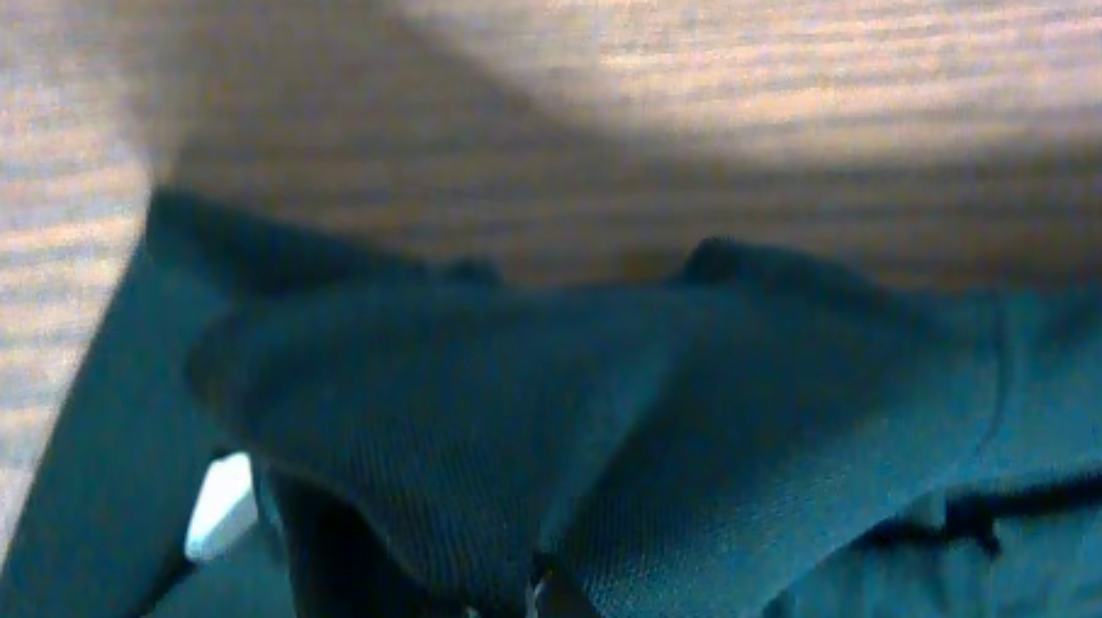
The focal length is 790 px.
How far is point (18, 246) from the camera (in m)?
0.193
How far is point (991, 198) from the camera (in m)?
0.254
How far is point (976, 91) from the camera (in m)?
0.250
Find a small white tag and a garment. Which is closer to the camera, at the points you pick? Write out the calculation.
Small white tag: pixel (225, 514), depth ≈ 20.1 cm
Garment: pixel (1042, 551), depth ≈ 24.8 cm
Comparison: 20.1 < 24.8
Closer to the camera: small white tag
